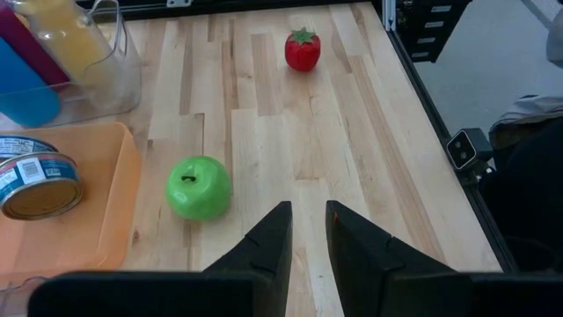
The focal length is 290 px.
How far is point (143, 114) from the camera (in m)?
0.471
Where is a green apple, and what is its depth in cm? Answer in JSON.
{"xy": [200, 187], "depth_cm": 32.6}
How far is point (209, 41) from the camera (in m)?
0.566
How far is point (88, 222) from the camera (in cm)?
37.5
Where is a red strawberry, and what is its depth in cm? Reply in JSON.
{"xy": [301, 49], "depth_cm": 47.3}
